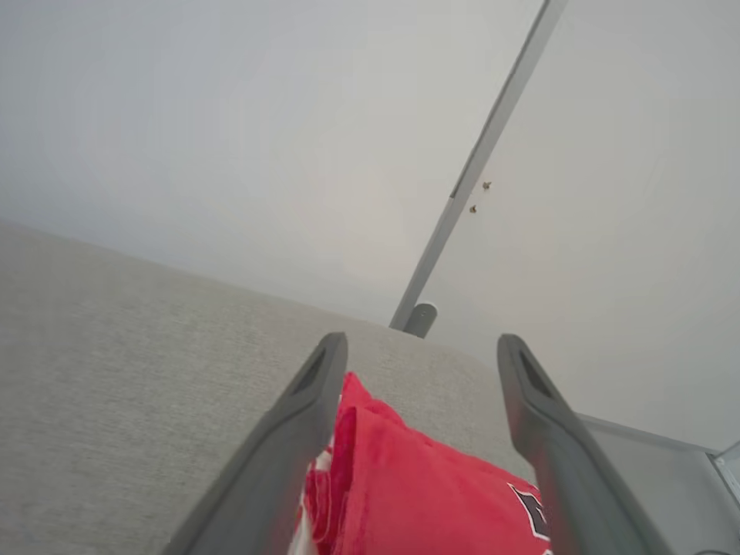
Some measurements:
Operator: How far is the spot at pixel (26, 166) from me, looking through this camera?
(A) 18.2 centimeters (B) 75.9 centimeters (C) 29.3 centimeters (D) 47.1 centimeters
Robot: (D) 47.1 centimeters
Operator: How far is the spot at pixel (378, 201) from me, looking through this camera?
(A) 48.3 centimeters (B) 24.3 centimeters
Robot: (A) 48.3 centimeters
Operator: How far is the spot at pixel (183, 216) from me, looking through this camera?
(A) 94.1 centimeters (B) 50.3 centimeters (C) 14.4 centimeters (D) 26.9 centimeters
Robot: (B) 50.3 centimeters
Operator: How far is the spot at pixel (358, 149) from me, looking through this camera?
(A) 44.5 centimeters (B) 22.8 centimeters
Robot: (A) 44.5 centimeters
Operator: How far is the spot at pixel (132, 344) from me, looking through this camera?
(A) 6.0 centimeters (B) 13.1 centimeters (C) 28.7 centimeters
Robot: (C) 28.7 centimeters
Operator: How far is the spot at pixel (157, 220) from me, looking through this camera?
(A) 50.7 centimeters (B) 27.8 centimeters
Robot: (A) 50.7 centimeters
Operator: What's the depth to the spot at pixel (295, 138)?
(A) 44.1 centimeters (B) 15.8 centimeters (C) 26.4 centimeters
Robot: (A) 44.1 centimeters
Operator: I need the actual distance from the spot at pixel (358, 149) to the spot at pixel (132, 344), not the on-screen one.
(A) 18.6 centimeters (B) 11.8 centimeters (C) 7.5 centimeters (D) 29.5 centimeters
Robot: (D) 29.5 centimeters
